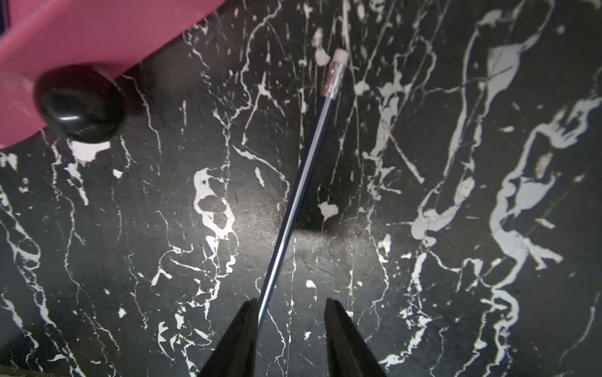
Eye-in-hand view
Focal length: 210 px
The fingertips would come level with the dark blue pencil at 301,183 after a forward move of 44 millimetres.
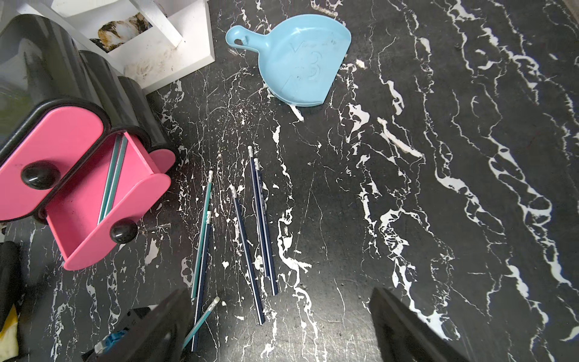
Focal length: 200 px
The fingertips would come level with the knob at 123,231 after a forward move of 147 millimetres.
